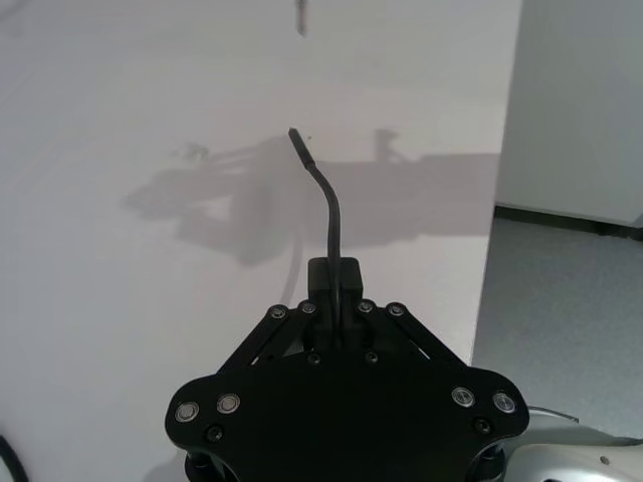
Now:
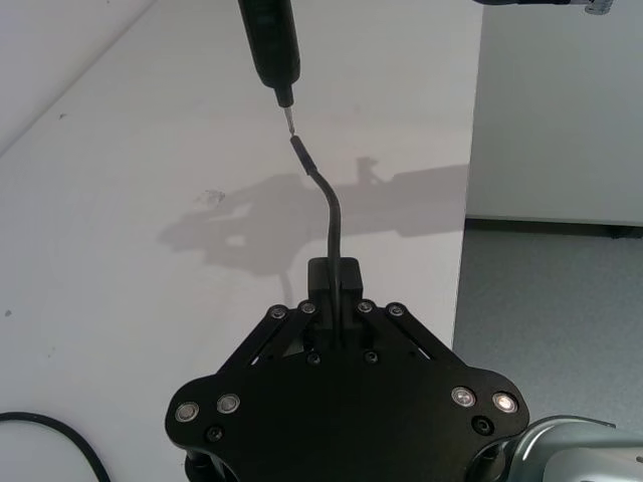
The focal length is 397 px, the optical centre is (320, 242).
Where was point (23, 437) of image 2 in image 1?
out of view
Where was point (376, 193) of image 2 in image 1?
[393, 173]
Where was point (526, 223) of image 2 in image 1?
[517, 210]
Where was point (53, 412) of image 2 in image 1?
out of view
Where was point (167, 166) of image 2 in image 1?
[143, 110]
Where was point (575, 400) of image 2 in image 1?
[541, 391]
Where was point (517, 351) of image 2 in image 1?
[492, 339]
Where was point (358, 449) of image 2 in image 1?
on the gripper
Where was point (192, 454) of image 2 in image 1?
on the gripper
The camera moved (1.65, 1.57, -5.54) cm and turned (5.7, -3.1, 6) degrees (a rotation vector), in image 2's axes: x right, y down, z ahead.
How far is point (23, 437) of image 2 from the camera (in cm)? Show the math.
In image 1: out of view, so can't triangulate
Depth by eye ≈ 25.3 cm
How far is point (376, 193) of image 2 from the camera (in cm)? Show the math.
In image 1: (393, 173)
Lens distortion: small
With the camera's turn undone = (393, 173) rotated by (-5.7, 3.1, -6) degrees = (409, 204)
Parallax in x = 409 - 376 = 33 px
Pixels from centre = 409 - 320 = 89 px
Depth = (focal length * move right - pixels from centre * move ahead) / parallax = (397 * 1.65 - 89 * (-5.54)) / 33 = (655.05 - (-493.06)) / 33 = 1148.11 / 33 = 34.8 cm
